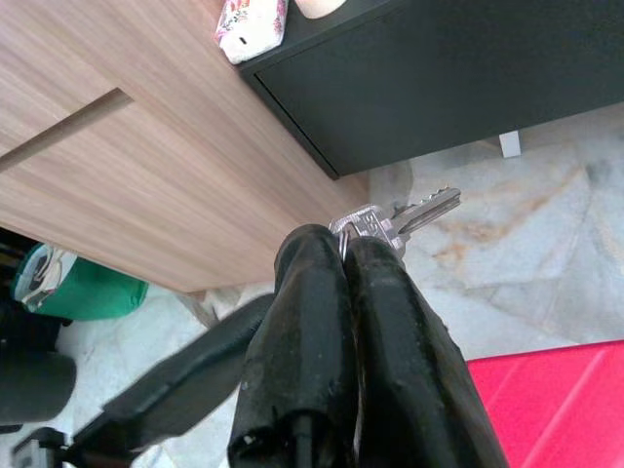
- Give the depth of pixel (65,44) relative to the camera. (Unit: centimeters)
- Close to 42.8cm.
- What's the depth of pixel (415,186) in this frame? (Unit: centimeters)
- Approximately 101.9cm.
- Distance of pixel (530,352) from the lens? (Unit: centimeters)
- Roughly 38.0cm.
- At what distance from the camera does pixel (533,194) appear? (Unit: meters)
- About 0.865m from the camera.
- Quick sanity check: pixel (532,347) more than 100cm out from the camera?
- nope
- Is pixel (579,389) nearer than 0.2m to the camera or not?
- nope
